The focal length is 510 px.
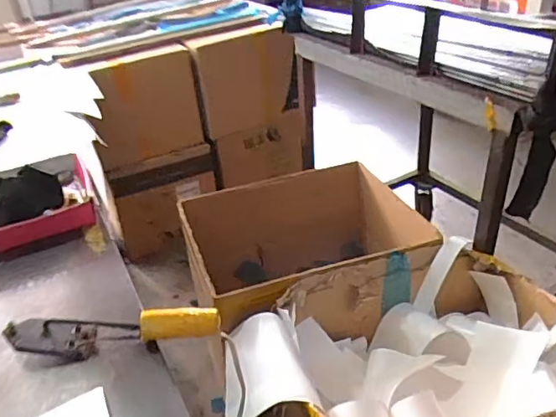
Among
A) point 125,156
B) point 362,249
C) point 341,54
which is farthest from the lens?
point 125,156

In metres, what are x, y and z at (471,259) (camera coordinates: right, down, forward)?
(0.421, 0.113, 1.126)

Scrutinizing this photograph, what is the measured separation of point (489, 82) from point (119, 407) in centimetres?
93.2

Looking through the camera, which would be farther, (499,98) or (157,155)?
(157,155)

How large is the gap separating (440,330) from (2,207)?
907 millimetres

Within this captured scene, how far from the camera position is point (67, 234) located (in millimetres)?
862

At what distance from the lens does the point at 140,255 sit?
2.077m

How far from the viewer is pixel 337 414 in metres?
0.860

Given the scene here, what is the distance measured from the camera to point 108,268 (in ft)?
2.529

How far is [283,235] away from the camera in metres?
1.516

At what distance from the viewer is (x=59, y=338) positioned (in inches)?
24.58

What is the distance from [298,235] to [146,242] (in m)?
0.798

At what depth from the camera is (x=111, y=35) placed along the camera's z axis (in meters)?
2.260

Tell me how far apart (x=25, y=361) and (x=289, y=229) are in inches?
37.33

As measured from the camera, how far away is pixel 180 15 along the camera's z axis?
252.6 cm

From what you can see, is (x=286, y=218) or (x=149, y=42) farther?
(x=149, y=42)

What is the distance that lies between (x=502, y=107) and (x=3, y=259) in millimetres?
969

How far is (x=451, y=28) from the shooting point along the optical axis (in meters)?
1.173

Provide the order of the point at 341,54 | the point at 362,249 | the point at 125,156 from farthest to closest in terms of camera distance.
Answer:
1. the point at 125,156
2. the point at 362,249
3. the point at 341,54

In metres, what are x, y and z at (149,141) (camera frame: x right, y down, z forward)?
(-0.470, -0.246, 1.834)

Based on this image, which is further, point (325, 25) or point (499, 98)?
point (325, 25)

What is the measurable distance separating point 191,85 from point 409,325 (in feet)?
4.091

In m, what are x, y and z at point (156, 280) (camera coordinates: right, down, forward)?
(-0.452, 0.265, 1.861)
